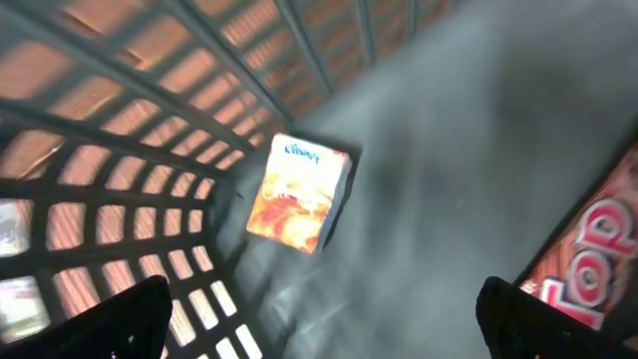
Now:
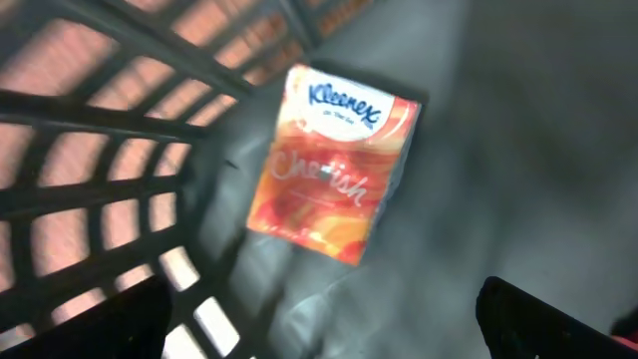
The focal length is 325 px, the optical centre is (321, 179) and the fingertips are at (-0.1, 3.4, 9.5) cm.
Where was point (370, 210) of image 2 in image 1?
[320, 217]
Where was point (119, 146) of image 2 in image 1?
[177, 175]
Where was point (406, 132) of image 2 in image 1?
[341, 169]
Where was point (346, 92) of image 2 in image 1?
[305, 148]
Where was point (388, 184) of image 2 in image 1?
[331, 201]
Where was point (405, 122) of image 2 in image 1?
[340, 164]
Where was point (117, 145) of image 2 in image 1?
[176, 174]
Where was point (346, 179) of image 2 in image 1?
[306, 198]
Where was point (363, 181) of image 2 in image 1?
[316, 199]
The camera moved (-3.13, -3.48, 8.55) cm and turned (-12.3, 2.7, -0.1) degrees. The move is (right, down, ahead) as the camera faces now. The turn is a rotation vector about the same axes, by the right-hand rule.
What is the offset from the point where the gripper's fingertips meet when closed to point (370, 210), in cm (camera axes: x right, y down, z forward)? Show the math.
Match in image 1: (320, 217)
Lens distortion: small
Without the rotation = (320, 217) rotated by (12.3, -2.7, 0.1) degrees = (305, 147)
Disparity in x = 305 - 370 = -65 px
Pixels from centre = 305 - 321 = -16 px
Depth = (focal length * move right - pixels from centre * move ahead) / disparity = (325 * (-3.13) - (-16) * 8.55) / (-65) = (-1017.25 - (-136.8)) / (-65) = -880.45 / (-65) = 13.5 cm
Right of the camera = (x - centre x) * depth / focal length = (370 - 321) * 13.5 / 325 = 2.0 cm
Down from the camera = (y - centre y) * depth / focal length = (210 - 179) * 13.5 / 325 = 1.3 cm
Offset = (right, down, depth) - fingertips = (2.0, 1.3, 13.5) - (-0.1, 3.4, 9.5) = (2.1, -2.1, 4.0) cm
Between the fingers? no
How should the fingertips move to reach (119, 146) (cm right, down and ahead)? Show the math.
Match in image 1: (177, 175)
Lens distortion: small
Without the rotation = (177, 175) rotated by (12.3, -2.7, 0.1) degrees = (154, 103)
Disparity in y = 103 - 146 = -43 px
Pixels from centre = 103 - 179 = -76 px
Depth = (focal length * move down - pixels from centre * move ahead) / disparity = (325 * (-3.48) - (-76) * 8.55) / (-43) = (-1131 - (-649.8)) / (-43) = -481.2 / (-43) = 11.2 cm
Right of the camera: about -7.1 cm
Down from the camera: about -1.2 cm
Offset = (right, down, depth) - fingertips = (-7.1, -1.2, 11.2) - (-0.1, 3.4, 9.5) = (-7.0, -4.6, 1.7) cm
Between the fingers? no
